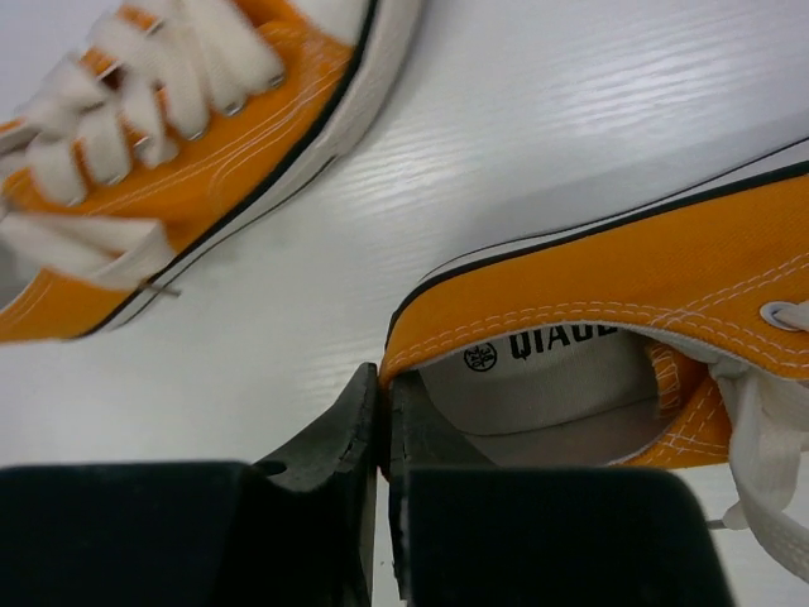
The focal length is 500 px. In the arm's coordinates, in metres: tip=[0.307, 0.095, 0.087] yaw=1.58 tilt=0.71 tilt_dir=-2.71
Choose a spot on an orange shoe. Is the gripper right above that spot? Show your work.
Orange shoe: pixel (200, 113)
Going straight down, the gripper lands at: (441, 322)
Gap right in the image ≈ -0.064 m
Gap up in the image ≈ 0.078 m
Image right, in the arm's axes = (cos(yaw), sin(yaw)) = (cos(1.58), sin(1.58)) = (-0.009, 1.000)
Image up, in the arm's axes = (-sin(yaw), cos(yaw)) = (-1.000, -0.009)
Move = gap right * image right + gap up * image up = -0.064 * (-0.009, 1.000) + 0.078 * (-1.000, -0.009) = (-0.077, -0.065) m
New position = tip + move = (0.307, 0.095) + (-0.077, -0.065) = (0.230, 0.030) m
Distance to move = sqrt((-0.077)^2 + (-0.065)^2) = 0.101 m
Lined up (within 0.02 m)? 0.101 >= 0.02, so no
